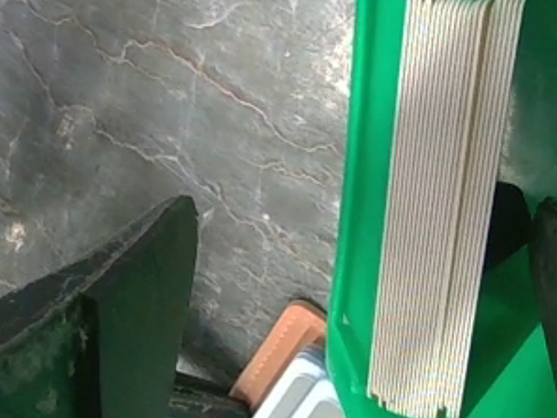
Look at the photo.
Q1. Taking 50cm as the threshold, is the spot at [329, 128] beyond it from the camera?
A1. No

Q2. Estimate depth: the spot at [173, 313].
A2. 13.5cm from the camera.

Q3. How far off is the spot at [293, 240] from whoever took this picture?
A3. Roughly 21.8cm.

Q4. I'd like the distance from the camera to the spot at [57, 347].
A4. 8.7cm.

Q5. Which is more close to camera, the spot at [458, 72] or the spot at [205, 225]?
A5. The spot at [458, 72] sits closer.

Q6. Based on this photo, what's the distance between the spot at [293, 240] and the spot at [329, 128]?
A6. About 3.8cm.

Q7. So how far away from us is the spot at [150, 280] in this picture?
A7. The camera is 12.1cm from the spot at [150, 280].

Q8. Measure the straight-line distance from the spot at [458, 72] to the spot at [57, 347].
A8. Roughly 6.7cm.

